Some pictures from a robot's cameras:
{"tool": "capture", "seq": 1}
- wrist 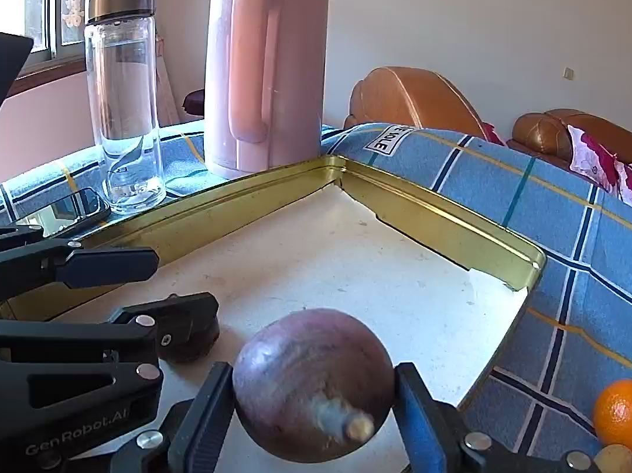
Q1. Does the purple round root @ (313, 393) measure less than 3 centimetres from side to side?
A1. Nope.

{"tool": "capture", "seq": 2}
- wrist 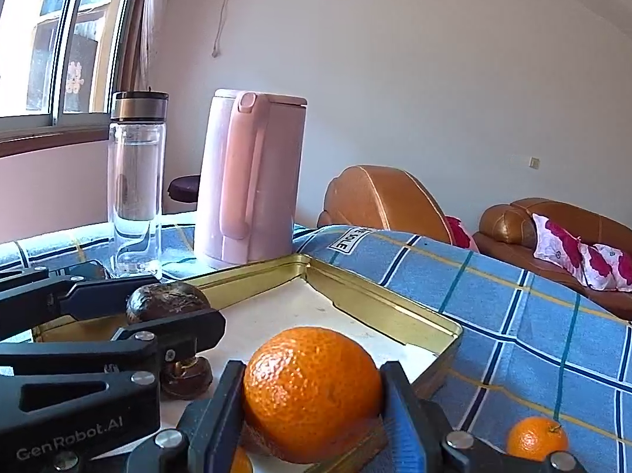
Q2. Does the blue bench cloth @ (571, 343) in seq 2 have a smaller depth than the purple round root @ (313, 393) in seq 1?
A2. Nope.

